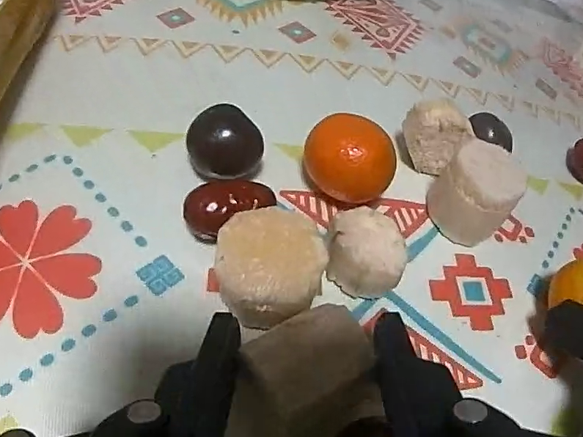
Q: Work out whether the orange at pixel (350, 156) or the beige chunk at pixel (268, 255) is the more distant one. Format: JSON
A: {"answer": "orange"}
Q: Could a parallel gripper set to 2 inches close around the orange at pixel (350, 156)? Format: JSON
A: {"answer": true}
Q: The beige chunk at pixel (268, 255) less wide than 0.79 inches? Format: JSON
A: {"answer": false}
